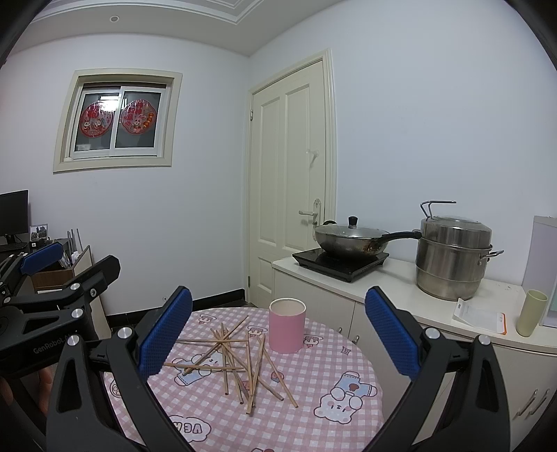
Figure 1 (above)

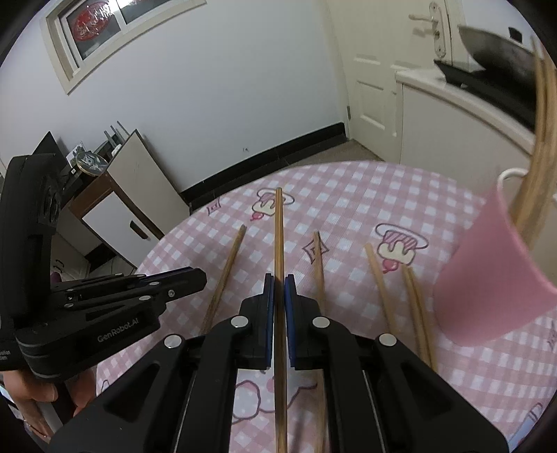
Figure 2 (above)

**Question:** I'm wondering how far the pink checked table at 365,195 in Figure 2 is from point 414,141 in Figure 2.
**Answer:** roughly 30.2 centimetres

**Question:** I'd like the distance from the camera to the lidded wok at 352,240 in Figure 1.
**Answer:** roughly 71.8 centimetres

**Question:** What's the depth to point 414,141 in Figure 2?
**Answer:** roughly 37.9 centimetres

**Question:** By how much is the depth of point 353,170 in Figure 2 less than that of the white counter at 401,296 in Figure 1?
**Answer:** 29.4 centimetres

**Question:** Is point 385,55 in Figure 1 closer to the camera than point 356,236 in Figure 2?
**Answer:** nope

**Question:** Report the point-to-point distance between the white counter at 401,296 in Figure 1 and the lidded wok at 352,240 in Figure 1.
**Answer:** roughly 26.1 centimetres

